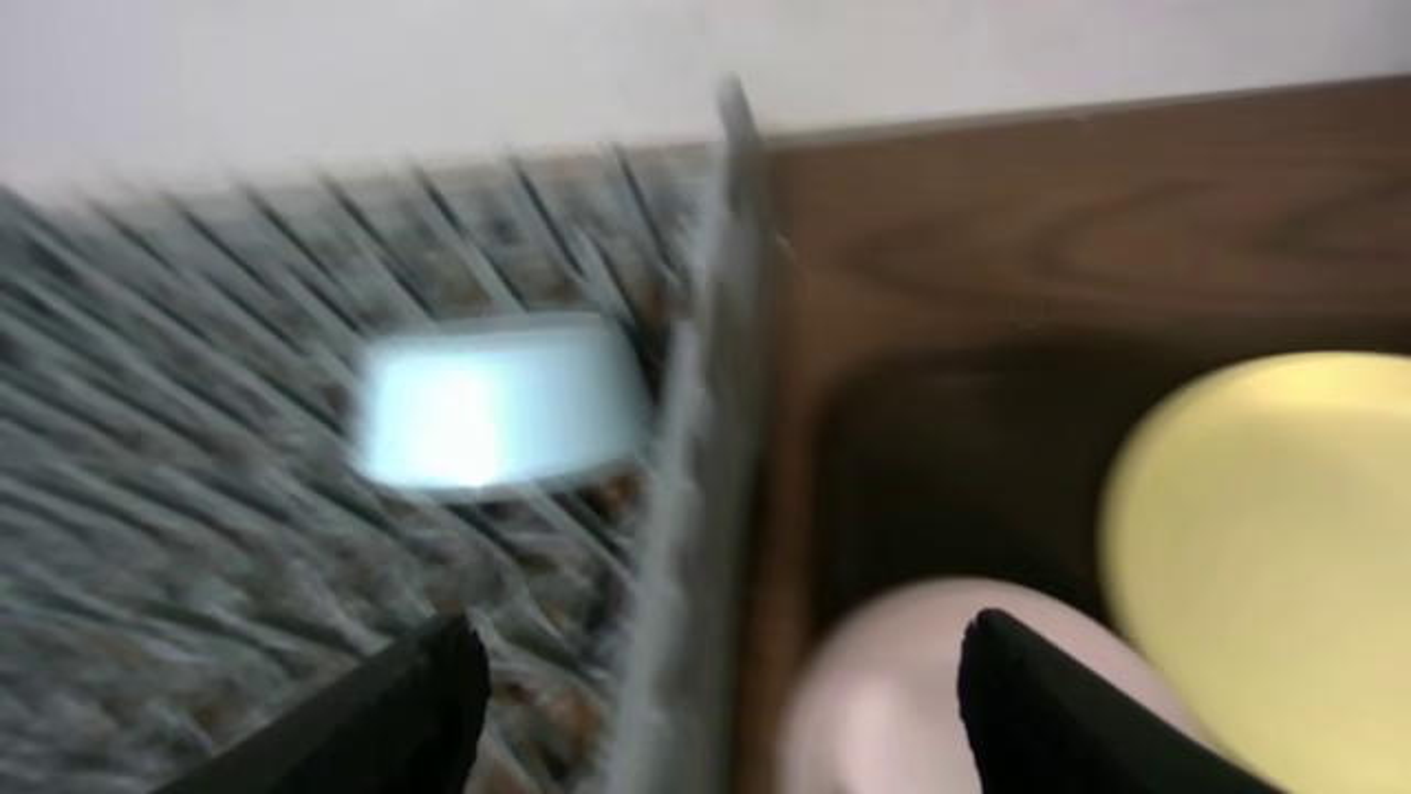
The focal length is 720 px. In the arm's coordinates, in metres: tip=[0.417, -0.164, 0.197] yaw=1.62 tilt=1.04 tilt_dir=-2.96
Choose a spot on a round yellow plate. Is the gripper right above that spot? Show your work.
Round yellow plate: at (1257, 510)
Spot straight below the gripper: (810, 770)
Offset right in the picture ≈ 0.175 m
Offset up in the picture ≈ 0.090 m
Picture right, in the arm's axes = (cos(yaw), sin(yaw)) = (cos(1.62), sin(1.62)) = (-0.049, 0.999)
Picture up, in the arm's axes = (-sin(yaw), cos(yaw)) = (-0.999, -0.049)
Move = offset right * picture right + offset up * picture up = 0.175 * (-0.049, 0.999) + 0.090 * (-0.999, -0.049) = (-0.098, 0.170) m
New position = tip + move = (0.417, -0.164) + (-0.098, 0.170) = (0.319, 0.006) m
Distance to move = sqrt((-0.098)^2 + 0.170^2) = 0.196 m
Lined up (within 0.02 m)? 0.196 >= 0.02, so no
